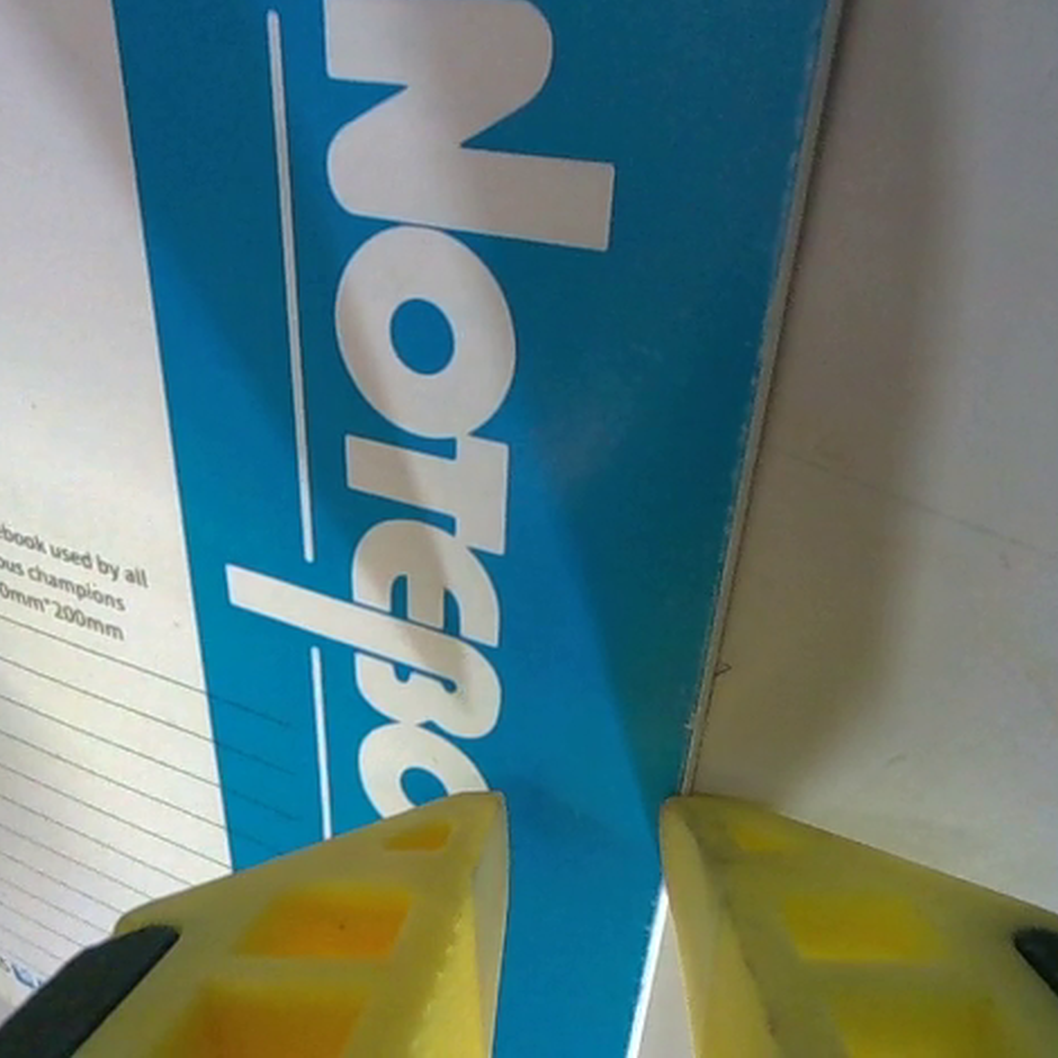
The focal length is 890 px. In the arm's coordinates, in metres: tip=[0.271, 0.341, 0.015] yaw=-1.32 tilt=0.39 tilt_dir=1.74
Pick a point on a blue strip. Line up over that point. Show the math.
Blue strip: at (500, 428)
Spot straight below the gripper: (597, 830)
Gap right in the image ≈ -0.009 m
Gap up in the image ≈ 0.045 m
Image right, in the arm's axes = (cos(yaw), sin(yaw)) = (cos(-1.32), sin(-1.32)) = (0.248, -0.969)
Image up, in the arm's axes = (-sin(yaw), cos(yaw)) = (0.969, 0.248)
Move = gap right × image right + gap up × image up = -0.009 × (0.248, -0.969) + 0.045 × (0.969, 0.248) = (0.041, 0.020) m
Target = tip + move = (0.271, 0.341) + (0.041, 0.020) = (0.312, 0.361) m
Distance to move = √(0.041² + 0.020²) = 0.046 m
Lined up to begin with (within 0.02 m)? 0.046 ≥ 0.02, so no
